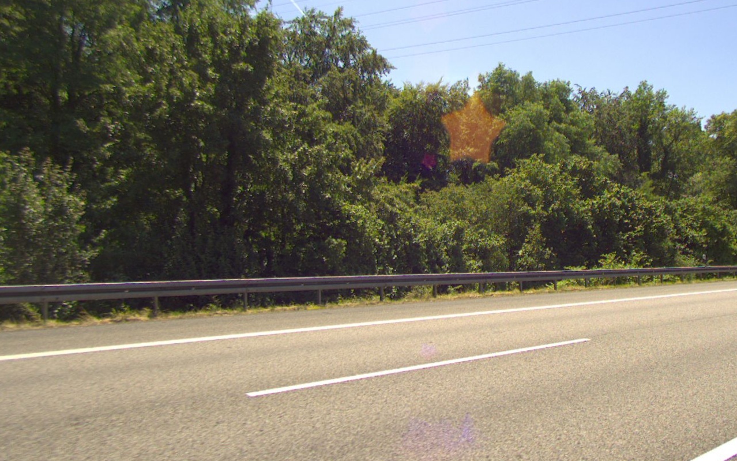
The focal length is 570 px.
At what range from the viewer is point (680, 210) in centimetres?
3432

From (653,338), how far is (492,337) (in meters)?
2.63

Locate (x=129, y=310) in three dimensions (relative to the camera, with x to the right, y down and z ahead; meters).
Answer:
(-5.04, 1.64, 12.72)

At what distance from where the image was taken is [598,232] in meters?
27.7

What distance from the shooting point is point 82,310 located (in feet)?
46.8

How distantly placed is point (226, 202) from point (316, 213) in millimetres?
2872

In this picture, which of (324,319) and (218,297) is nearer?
(324,319)

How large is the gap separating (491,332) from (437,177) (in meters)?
39.2

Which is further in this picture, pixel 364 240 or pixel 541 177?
pixel 541 177

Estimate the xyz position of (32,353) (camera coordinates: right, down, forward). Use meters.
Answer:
(-4.51, 1.61, 8.18)

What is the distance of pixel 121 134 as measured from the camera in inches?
718

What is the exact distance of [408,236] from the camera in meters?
21.0

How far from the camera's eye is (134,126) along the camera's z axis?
16.2 meters

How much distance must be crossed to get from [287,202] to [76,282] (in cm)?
574

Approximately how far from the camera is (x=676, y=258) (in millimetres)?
30380

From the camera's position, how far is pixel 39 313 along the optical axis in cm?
1369

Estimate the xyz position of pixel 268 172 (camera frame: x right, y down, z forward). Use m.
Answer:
(-2.97, -1.67, 17.74)

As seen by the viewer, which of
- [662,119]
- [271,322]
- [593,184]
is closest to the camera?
[271,322]

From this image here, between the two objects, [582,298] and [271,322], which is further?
[582,298]

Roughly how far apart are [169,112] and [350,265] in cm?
700

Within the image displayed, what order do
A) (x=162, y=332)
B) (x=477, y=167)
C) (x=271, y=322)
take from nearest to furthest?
(x=162, y=332)
(x=271, y=322)
(x=477, y=167)

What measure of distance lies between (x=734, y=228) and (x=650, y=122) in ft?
142

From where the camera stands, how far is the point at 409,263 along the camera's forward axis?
22449mm
